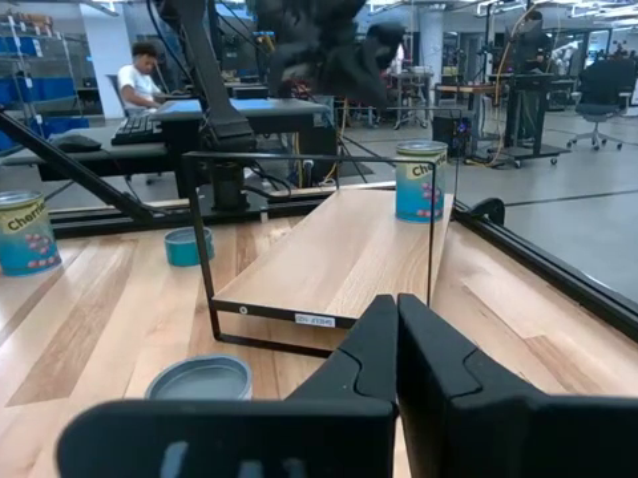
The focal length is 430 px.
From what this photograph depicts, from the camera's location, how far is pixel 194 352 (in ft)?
1.384

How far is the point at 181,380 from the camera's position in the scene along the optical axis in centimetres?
28.9

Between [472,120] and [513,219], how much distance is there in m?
1.630

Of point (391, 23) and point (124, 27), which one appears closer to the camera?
point (391, 23)

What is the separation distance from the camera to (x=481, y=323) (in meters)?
0.429

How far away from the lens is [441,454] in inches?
2.49

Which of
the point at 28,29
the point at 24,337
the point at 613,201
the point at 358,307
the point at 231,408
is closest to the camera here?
the point at 231,408

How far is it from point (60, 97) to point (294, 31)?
4.174 meters

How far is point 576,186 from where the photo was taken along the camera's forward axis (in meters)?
3.376

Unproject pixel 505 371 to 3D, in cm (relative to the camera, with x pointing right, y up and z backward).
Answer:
(2.9, -2.1, -6.5)

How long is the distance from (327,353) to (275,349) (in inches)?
2.03

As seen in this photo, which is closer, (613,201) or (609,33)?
(613,201)

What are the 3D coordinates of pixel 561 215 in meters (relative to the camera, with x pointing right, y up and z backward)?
(1.683, 0.161, -2.861)

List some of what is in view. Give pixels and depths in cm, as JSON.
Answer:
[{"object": "can", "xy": [420, 182], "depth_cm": 58.0}]

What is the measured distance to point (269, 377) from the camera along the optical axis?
38.3 cm

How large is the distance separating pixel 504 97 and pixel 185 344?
14.335 ft

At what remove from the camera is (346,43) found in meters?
0.449

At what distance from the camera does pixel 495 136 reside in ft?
13.651
